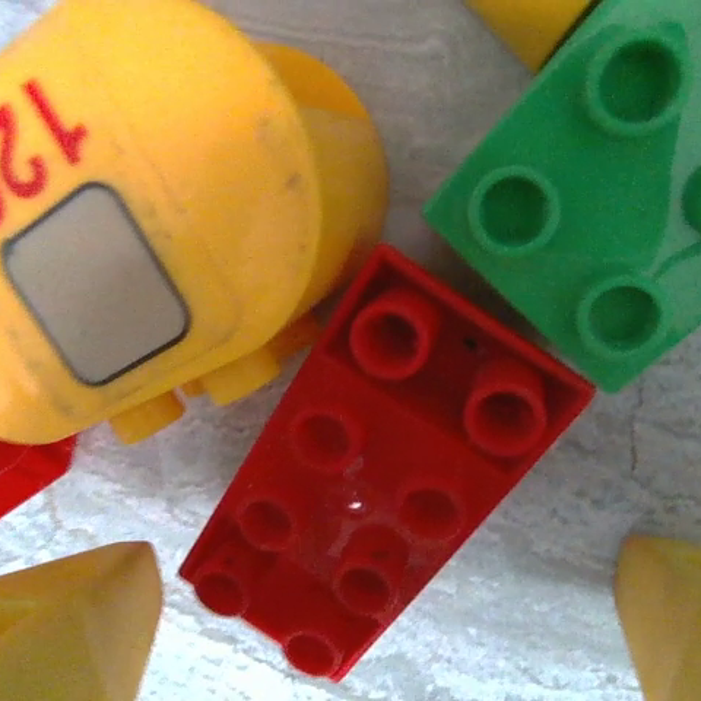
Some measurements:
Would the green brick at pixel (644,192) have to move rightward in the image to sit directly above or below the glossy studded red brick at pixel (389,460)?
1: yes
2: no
2: no

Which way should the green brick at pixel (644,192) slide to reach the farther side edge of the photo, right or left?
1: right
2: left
2: left

